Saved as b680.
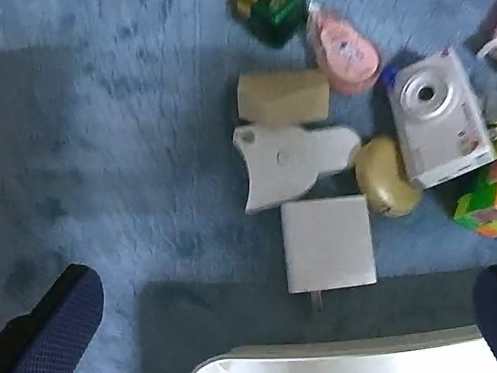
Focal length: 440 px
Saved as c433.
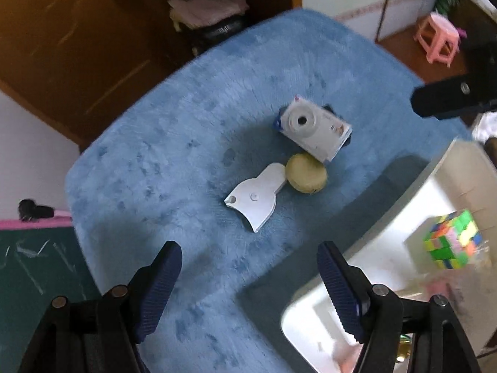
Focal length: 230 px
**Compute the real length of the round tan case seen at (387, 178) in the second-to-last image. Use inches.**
2.0 inches

